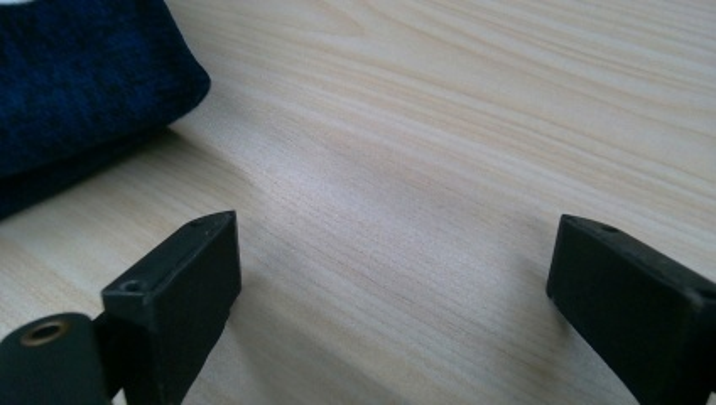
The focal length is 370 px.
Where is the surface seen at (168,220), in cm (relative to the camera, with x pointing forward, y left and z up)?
(11.1, 5.8, -0.6)

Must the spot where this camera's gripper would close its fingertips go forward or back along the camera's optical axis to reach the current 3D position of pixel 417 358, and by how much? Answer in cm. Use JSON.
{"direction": "back", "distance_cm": 1.9}

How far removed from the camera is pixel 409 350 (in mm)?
95

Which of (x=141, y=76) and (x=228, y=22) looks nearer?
(x=141, y=76)

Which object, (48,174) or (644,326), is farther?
(48,174)

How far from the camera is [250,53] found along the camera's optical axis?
0.146 meters

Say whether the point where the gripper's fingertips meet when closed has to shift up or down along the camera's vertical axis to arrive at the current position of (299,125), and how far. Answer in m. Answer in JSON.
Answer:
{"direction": "up", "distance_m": 0.033}

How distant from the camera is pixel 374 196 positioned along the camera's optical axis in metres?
0.116

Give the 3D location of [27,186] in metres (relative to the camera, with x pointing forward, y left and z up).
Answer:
(0.117, 0.106, 0.005)

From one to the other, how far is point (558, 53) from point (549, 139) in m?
0.045

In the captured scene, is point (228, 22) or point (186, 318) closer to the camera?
point (186, 318)

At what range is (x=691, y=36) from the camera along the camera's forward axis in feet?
0.494

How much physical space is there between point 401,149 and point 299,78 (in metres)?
0.049

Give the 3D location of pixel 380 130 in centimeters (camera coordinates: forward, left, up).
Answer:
(12.8, -0.8, 2.5)

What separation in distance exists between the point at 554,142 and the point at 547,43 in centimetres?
5.2

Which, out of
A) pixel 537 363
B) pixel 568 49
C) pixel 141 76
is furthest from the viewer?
pixel 568 49

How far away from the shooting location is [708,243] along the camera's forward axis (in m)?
0.109

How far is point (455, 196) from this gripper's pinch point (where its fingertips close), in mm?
24

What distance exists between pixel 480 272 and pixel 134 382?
0.085 metres

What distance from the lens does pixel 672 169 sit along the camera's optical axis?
12.1cm

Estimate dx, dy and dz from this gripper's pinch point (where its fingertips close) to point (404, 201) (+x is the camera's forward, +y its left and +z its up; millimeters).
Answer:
(2, -6, 7)

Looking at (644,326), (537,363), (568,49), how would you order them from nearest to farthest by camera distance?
(644,326) < (537,363) < (568,49)

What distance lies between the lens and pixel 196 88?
0.395 ft

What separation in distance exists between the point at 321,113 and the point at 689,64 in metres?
0.145

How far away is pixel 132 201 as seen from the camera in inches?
4.51

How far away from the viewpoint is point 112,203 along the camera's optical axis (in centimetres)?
11.4

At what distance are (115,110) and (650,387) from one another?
0.147 meters
